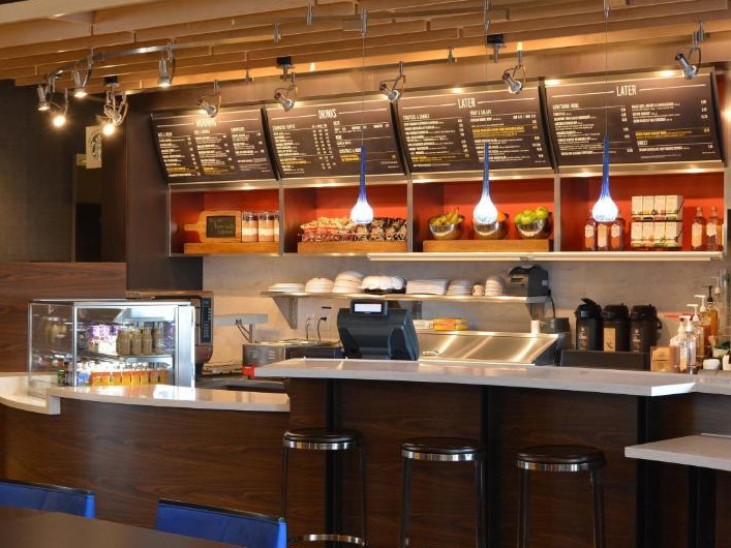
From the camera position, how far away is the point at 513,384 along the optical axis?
4644 mm

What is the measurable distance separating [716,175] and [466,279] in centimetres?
169

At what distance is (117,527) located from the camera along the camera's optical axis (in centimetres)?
322

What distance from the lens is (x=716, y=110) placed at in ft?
21.9

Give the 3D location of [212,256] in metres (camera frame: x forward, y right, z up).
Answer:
(9.31, -1.13, 0.13)

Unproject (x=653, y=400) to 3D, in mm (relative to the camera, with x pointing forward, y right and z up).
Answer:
(4515, 1035, -455)

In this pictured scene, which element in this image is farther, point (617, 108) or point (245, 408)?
point (617, 108)

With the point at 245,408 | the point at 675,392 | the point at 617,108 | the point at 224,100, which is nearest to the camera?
the point at 675,392

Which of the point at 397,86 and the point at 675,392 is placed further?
the point at 397,86

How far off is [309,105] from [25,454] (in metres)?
3.03

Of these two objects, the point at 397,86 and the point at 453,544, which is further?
the point at 397,86

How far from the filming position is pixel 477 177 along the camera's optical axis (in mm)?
7601

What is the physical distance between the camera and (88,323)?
6201 mm

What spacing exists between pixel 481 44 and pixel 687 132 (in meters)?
1.21

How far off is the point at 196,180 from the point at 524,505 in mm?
4964

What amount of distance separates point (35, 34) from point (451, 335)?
3026 mm

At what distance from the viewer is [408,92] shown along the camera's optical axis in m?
7.72

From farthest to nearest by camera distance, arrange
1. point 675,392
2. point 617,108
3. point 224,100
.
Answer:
point 224,100 → point 617,108 → point 675,392

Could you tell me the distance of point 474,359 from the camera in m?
7.54

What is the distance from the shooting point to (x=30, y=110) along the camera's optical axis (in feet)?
31.6

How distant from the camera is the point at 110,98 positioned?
24.1 ft

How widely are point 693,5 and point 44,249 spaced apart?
18.8 feet

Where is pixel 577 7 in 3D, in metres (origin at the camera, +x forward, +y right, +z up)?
(5.81, 0.97, 1.22)
